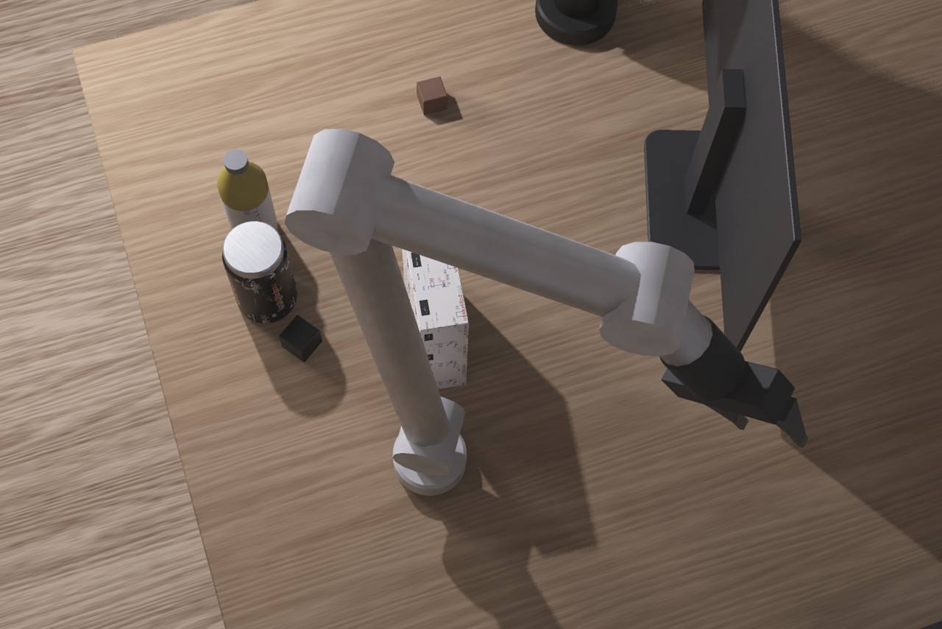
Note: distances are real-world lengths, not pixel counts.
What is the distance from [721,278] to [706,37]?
372 mm

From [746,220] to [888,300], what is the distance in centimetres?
34.1

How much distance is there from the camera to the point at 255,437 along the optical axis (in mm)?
1684

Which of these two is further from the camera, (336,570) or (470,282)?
(470,282)

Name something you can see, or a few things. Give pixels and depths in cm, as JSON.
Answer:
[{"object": "monitor", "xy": [732, 166], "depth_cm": 164.6}, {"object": "cube", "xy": [432, 96], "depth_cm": 185.8}]

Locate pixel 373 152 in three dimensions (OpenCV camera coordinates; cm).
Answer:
(-7.9, -13.0, 105.1)

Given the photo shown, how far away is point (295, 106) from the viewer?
188.9cm

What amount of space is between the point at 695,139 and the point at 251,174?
0.642 meters

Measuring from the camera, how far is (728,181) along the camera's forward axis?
1.671 metres

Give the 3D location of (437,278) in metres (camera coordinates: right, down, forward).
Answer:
(-0.040, -0.044, 1.556)

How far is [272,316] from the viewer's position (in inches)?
67.98

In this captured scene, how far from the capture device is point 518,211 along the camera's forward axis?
1826 mm

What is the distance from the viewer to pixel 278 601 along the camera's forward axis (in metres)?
1.599

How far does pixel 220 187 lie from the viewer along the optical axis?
1674 millimetres

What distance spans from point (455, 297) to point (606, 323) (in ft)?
1.445

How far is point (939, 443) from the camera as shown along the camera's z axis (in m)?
1.700

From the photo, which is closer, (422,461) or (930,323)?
(422,461)

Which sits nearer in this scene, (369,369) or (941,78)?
(369,369)
